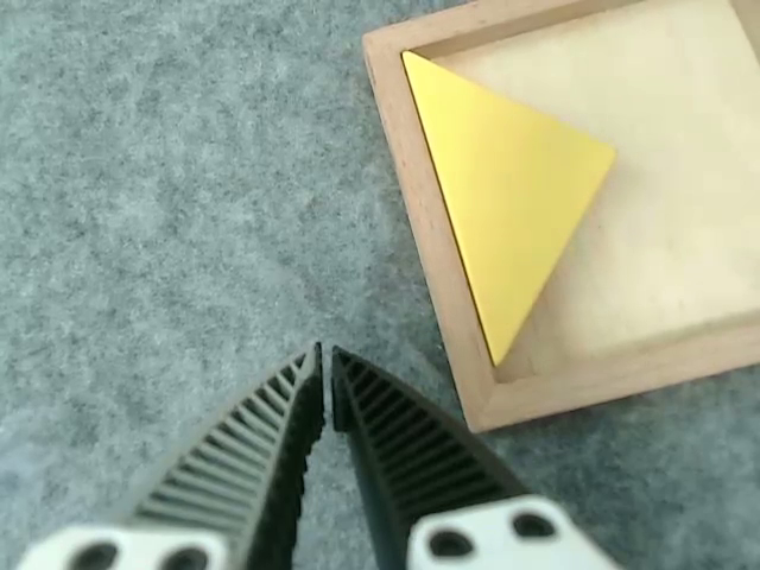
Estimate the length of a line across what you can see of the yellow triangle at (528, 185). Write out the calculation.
True span ≈ 4.4 cm
Edges: (447, 210), (613, 160)
Span in pixels = √((613 − 447)² + (210 − 160)²) = 173 px
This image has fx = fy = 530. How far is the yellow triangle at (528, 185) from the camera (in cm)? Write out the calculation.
Distance from the camera = focal length × true span ÷ span in pixels = 530 × 4.4 ÷ 173 = 13.5 cm
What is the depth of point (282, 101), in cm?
15.7
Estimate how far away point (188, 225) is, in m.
0.152
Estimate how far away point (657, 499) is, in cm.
12.5
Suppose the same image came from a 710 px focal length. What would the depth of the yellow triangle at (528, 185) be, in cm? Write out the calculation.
Distance from the camera = focal length × true span ÷ span in pixels = 710 × 4.4 ÷ 173 = 18.1 cm
